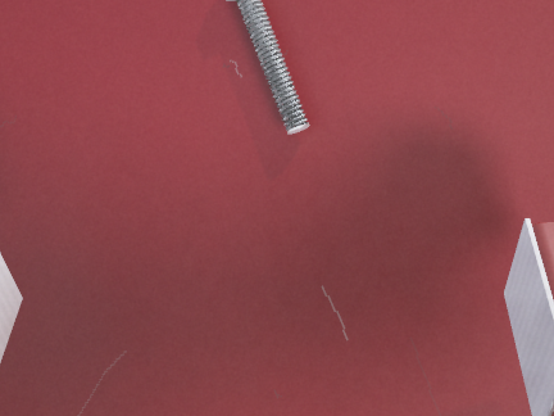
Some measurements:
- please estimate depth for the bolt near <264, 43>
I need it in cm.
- About 14.2 cm from the camera.
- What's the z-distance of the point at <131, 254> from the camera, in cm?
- It's roughly 16.1 cm from the lens.
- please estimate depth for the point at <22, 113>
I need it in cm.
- 16.6 cm, roughly.
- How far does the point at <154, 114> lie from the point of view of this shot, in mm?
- The depth is 157 mm.
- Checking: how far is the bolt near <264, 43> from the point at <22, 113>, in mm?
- I get 61 mm.
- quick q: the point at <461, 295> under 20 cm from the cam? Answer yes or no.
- Yes
